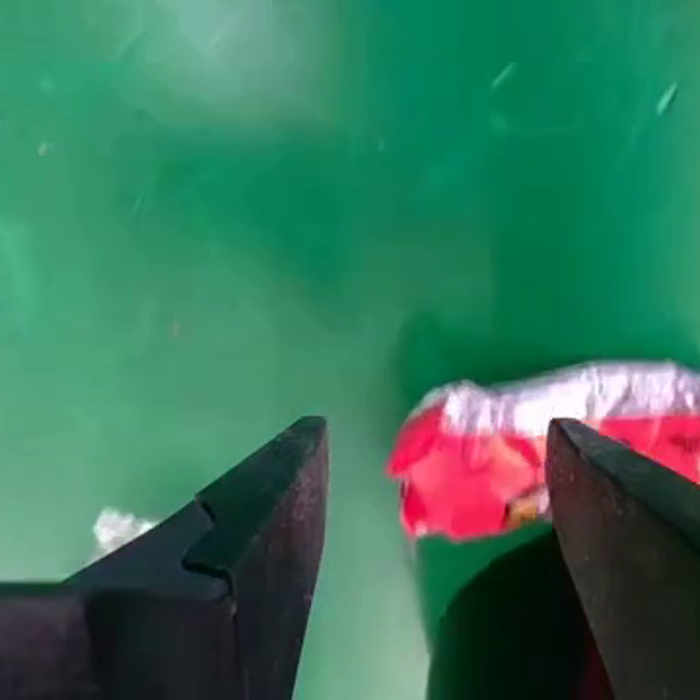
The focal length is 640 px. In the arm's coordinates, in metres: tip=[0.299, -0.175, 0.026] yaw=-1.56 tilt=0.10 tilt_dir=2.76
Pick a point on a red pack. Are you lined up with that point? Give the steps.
Red pack: pixel (471, 440)
Going straight down, the gripper lands at: (452, 432)
Error right in the picture ≈ 0.004 m
Error up in the picture ≈ -0.001 m
Picture right, in the arm's axes = (cos(yaw), sin(yaw)) = (cos(-1.56), sin(-1.56)) = (0.011, -1.000)
Picture up, in the arm's axes = (-sin(yaw), cos(yaw)) = (1.000, 0.011)
Move = error right * picture right + error up * picture up = 0.004 * (0.011, -1.000) + (-0.001) * (1.000, 0.011) = (-0.001, -0.004) m
Goal = tip + move = (0.299, -0.175) + (-0.001, -0.004) = (0.298, -0.179) m
Length of the move = sqrt((-0.001)^2 + (-0.004)^2) = 0.004 m
Lined up (within 0.02 m)? 0.004 < 0.02, so yes
